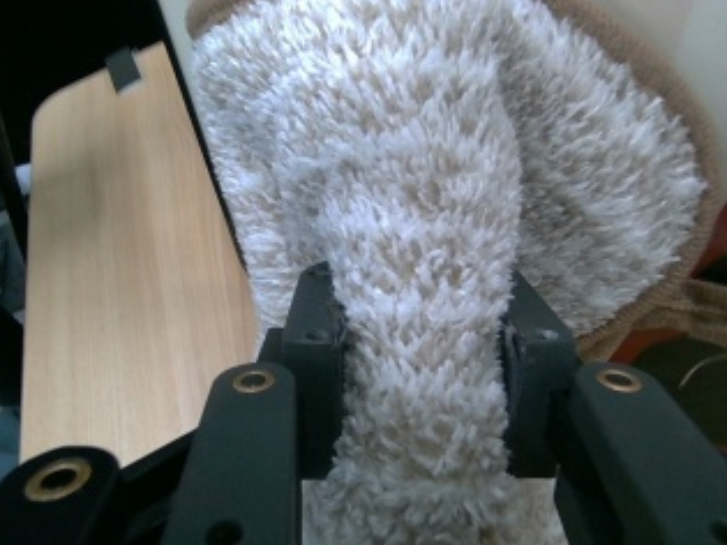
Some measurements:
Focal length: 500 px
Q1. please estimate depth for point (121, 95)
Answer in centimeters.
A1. 35.2 centimeters

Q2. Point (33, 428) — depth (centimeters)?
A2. 23.5 centimeters

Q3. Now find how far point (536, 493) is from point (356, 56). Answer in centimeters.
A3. 7.7 centimeters

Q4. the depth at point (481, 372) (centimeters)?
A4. 8.0 centimeters

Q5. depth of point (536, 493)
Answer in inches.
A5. 3.2 inches

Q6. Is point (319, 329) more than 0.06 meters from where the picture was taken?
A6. Yes

